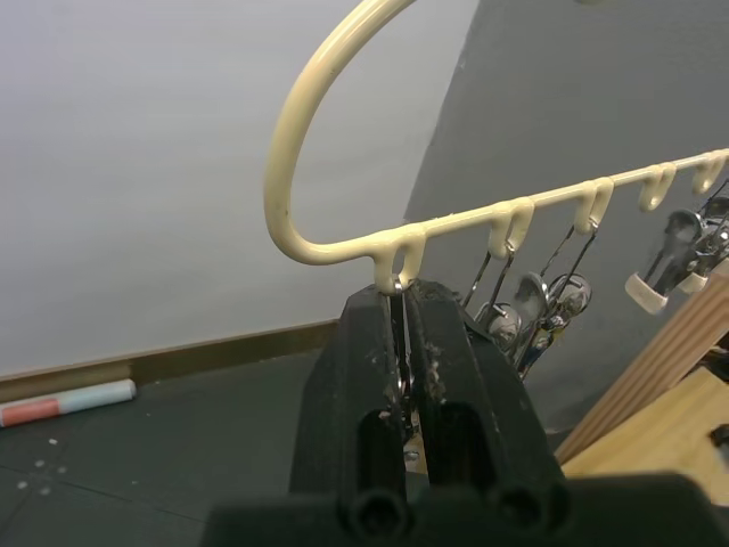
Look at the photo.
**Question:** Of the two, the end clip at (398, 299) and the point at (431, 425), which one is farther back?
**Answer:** end clip at (398, 299)

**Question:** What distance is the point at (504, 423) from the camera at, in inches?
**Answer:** 2.5

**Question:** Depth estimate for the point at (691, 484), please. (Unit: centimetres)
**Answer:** 5.2

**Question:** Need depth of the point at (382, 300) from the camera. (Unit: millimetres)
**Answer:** 89

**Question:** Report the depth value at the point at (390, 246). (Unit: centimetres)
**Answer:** 9.2

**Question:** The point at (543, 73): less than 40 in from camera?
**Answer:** Yes.

